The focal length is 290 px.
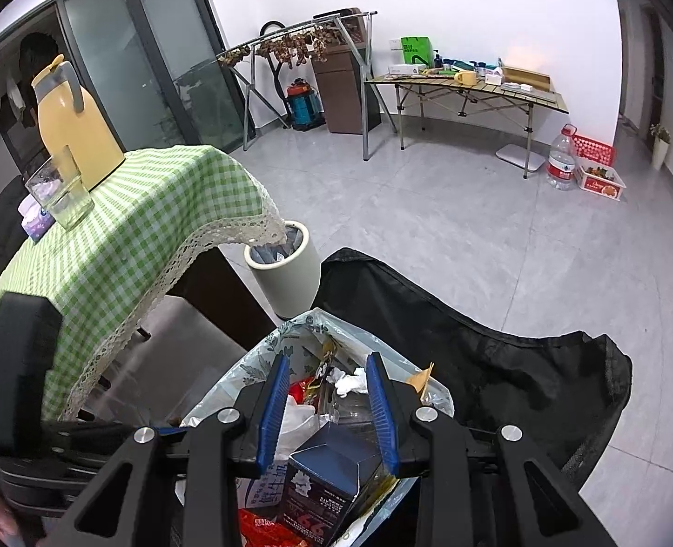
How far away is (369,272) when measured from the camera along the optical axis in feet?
1.392

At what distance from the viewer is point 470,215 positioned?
3.914 feet

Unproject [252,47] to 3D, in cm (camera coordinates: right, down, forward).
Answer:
(-62.3, -173.7, 161.2)

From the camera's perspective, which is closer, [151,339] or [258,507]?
[258,507]

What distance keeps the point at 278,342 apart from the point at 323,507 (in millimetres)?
182

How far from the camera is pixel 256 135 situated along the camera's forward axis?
257.2 cm

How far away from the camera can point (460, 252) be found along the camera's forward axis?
106.3cm

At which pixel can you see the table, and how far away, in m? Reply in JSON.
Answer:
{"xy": [145, 222], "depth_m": 0.233}

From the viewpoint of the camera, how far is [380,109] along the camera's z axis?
6.596 ft

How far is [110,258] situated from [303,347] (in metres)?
0.239

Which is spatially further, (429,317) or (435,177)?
(435,177)

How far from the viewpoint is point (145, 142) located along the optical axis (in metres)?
1.765

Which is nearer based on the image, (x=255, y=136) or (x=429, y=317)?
(x=429, y=317)

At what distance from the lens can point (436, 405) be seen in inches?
9.26

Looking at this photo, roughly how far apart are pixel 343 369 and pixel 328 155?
5.939 ft

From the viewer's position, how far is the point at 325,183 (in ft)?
5.288

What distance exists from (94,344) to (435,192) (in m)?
1.444

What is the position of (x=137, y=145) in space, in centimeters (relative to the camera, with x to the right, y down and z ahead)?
(-157.3, -104.7, 171.1)
